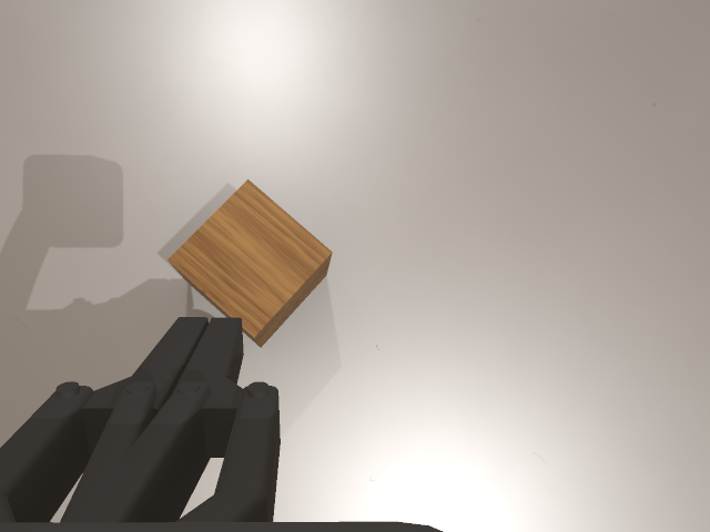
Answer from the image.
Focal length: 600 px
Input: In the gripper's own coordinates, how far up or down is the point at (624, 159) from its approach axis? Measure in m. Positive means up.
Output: +0.026
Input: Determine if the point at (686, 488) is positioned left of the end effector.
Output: no
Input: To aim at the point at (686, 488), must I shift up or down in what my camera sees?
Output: down
